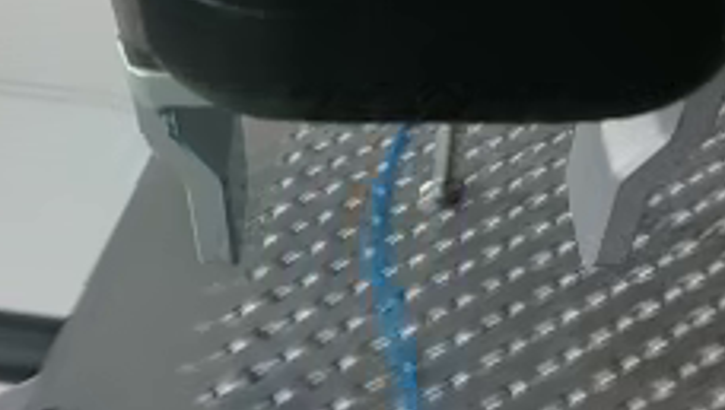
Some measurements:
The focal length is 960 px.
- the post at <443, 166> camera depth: 0.42 metres.
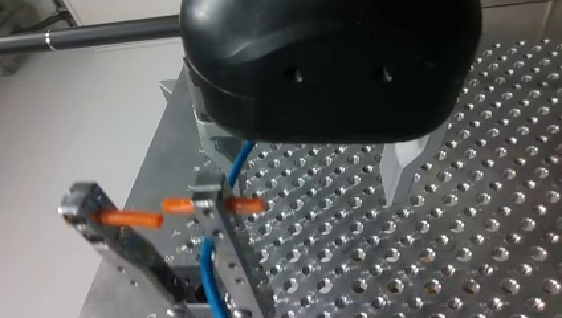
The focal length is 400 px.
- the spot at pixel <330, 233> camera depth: 0.26 metres.
